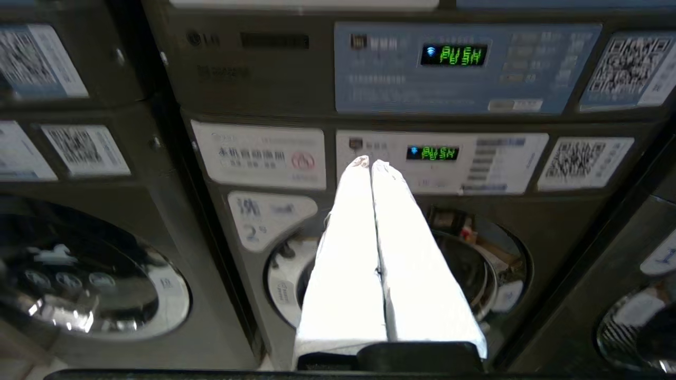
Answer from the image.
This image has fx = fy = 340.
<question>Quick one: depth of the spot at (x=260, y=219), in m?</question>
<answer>Approximately 0.594 m.</answer>
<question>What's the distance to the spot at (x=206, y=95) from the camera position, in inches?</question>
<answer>Approximately 17.4 in.</answer>
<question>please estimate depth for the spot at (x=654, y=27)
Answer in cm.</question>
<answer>Approximately 36.1 cm.</answer>
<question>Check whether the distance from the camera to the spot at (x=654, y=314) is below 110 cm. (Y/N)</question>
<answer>Y.</answer>
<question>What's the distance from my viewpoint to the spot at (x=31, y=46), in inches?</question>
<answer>Approximately 16.4 in.</answer>
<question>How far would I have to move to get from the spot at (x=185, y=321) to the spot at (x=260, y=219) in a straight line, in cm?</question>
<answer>Approximately 48.0 cm.</answer>
